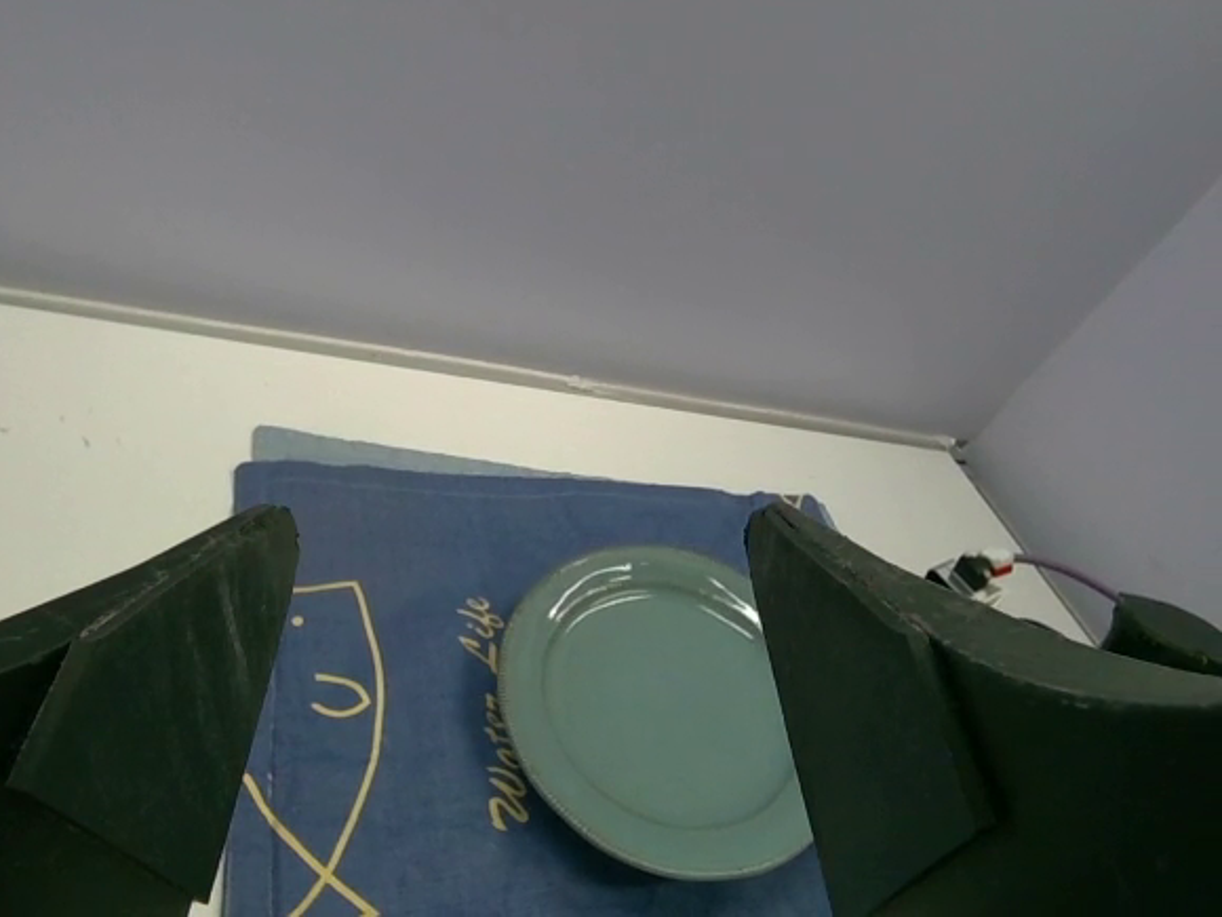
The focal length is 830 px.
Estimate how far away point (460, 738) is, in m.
0.486
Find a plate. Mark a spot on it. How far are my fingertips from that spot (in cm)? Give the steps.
Where the fingertips would meet: at (521, 513), depth ≈ 14.9 cm
Plate: at (639, 694), depth ≈ 55.7 cm
Ahead = object depth - fingertip depth = 55.7 - 14.9 = 40.8 cm
Right of the fingertips ≈ 6.4 cm
Down from the fingertips ≈ 16.7 cm
Total distance = √(ahead² + right² + down²) = √(40.8² + 6.4² + 16.7²) = 44.5 cm
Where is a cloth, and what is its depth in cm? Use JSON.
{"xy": [376, 781], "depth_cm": 45.2}
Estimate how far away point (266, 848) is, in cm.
40.8
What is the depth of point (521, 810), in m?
0.468
